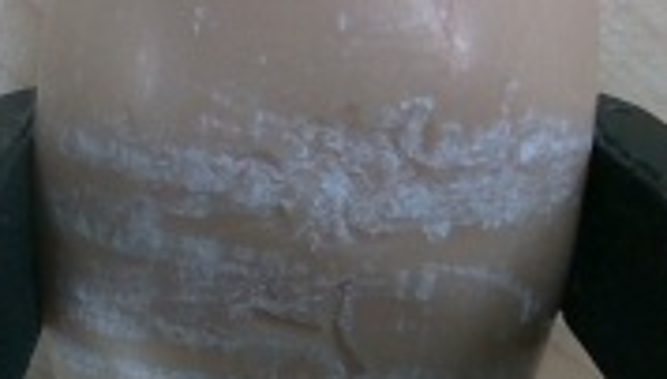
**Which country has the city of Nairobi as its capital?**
Kenya

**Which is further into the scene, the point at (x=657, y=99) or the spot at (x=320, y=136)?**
point at (x=657, y=99)

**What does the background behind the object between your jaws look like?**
A plain, pale beige surface

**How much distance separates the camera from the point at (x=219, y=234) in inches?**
2.9

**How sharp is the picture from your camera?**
It's rather blurry and low in detail.

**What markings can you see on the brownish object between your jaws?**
Rough, whitish, flaky bands running across it

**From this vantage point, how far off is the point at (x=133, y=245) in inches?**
3.0

